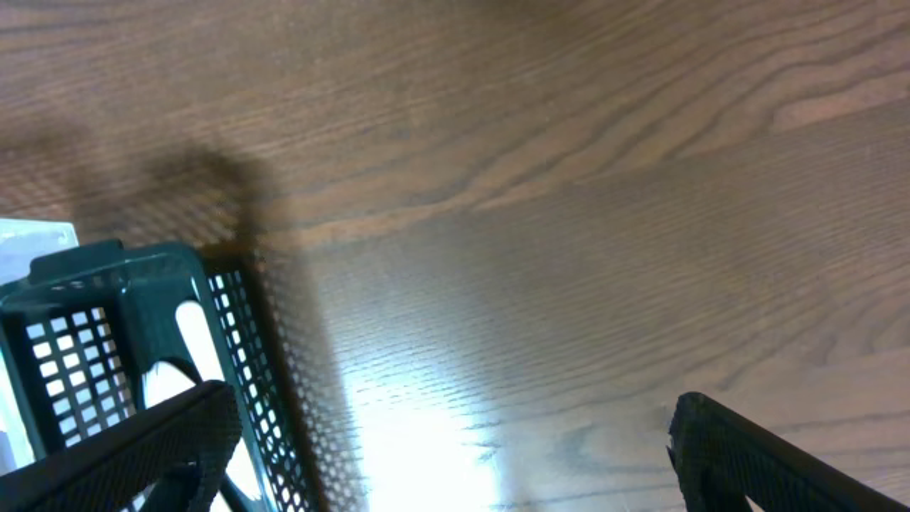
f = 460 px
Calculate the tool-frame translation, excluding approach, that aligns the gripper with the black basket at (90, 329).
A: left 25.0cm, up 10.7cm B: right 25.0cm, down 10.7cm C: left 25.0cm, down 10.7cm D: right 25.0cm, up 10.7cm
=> C: left 25.0cm, down 10.7cm
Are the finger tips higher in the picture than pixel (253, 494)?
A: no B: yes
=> B: yes
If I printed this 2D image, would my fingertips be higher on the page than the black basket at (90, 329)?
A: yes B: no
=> B: no
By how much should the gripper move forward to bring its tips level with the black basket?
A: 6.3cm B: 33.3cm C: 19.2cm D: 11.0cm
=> C: 19.2cm
